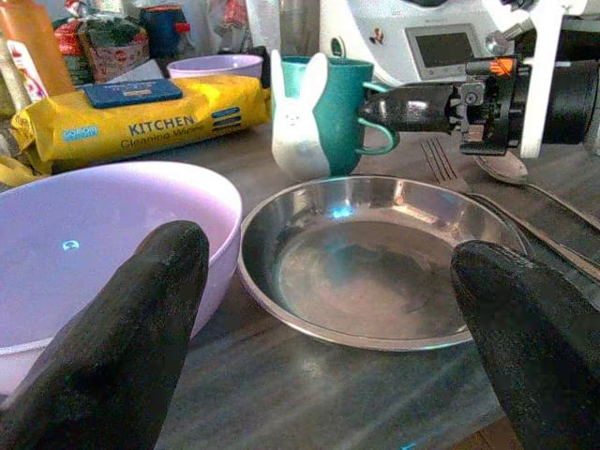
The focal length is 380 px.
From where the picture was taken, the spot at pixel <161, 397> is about 0.07 meters away.
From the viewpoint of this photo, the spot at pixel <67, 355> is 0.06 meters away.
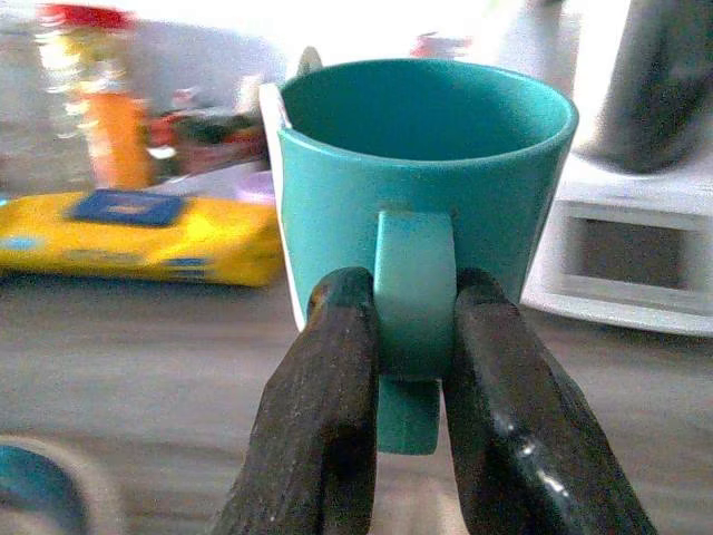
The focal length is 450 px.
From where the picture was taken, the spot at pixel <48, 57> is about 0.58 meters away.
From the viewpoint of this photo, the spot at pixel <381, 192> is 0.09 meters away.
